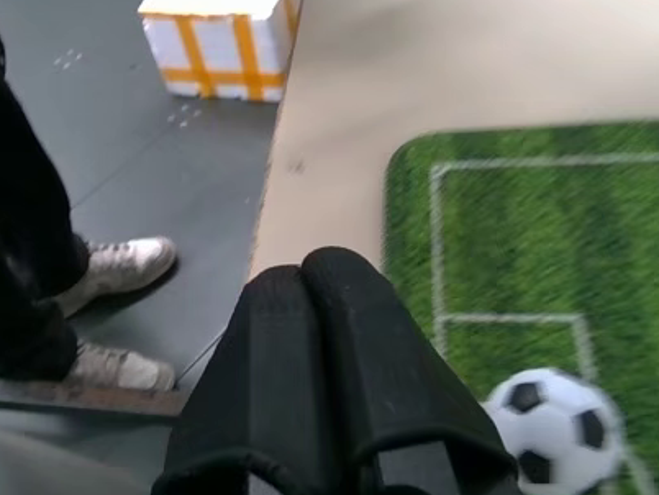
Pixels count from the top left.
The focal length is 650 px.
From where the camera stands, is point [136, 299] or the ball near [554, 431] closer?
ball near [554, 431]
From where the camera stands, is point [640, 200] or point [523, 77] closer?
point [640, 200]
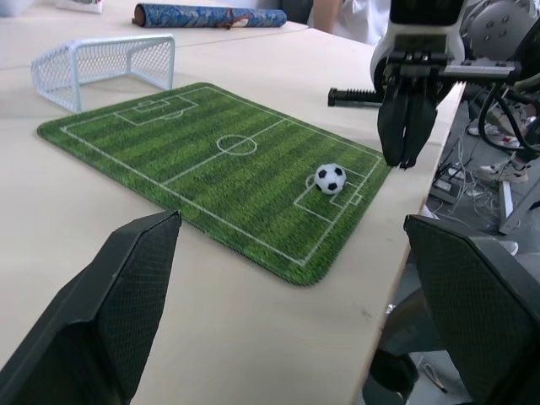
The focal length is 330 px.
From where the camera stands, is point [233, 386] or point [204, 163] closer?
point [233, 386]
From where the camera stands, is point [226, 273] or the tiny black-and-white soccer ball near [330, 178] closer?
point [226, 273]
